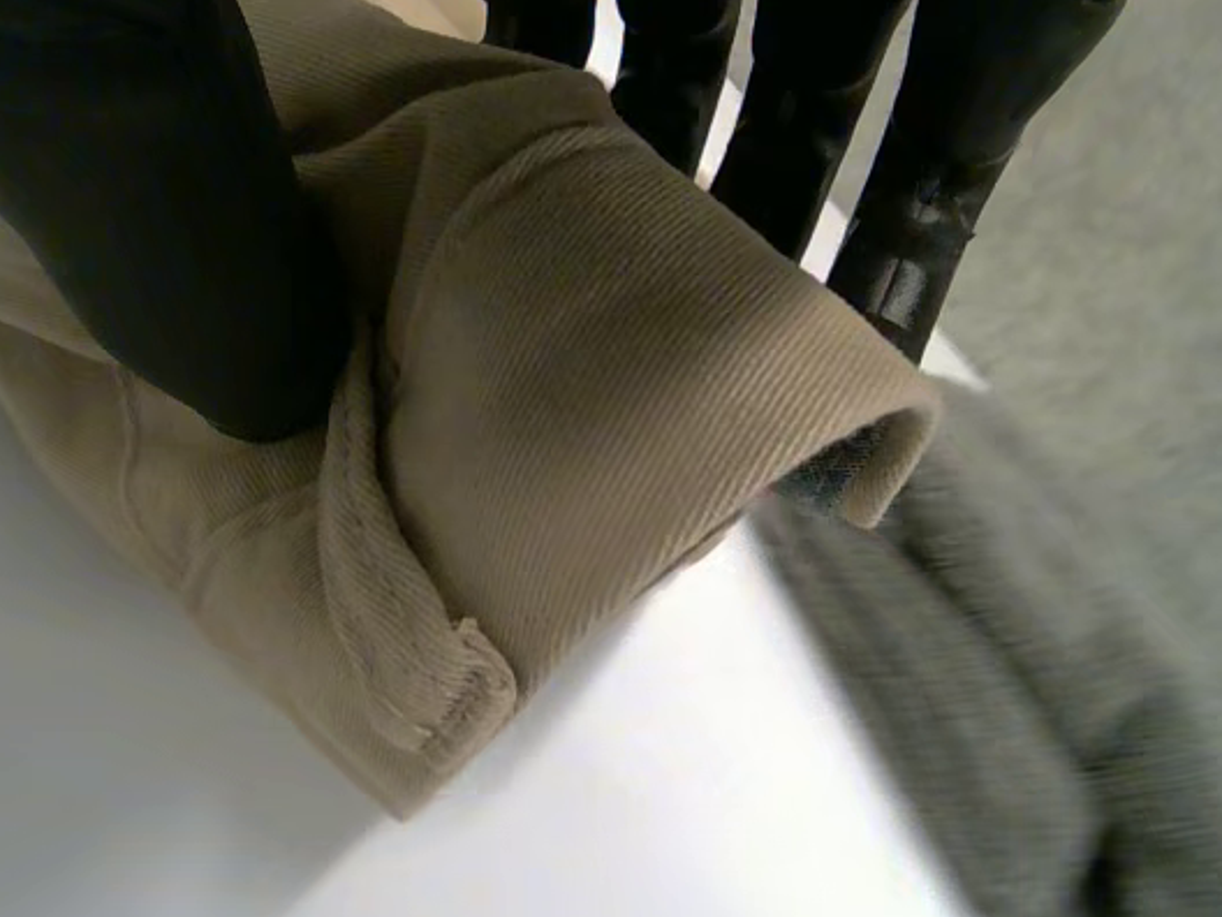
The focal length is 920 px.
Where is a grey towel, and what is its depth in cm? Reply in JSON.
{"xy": [1031, 702], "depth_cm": 25.5}
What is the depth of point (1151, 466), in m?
0.64
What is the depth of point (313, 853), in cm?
15.3
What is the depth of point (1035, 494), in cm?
28.6
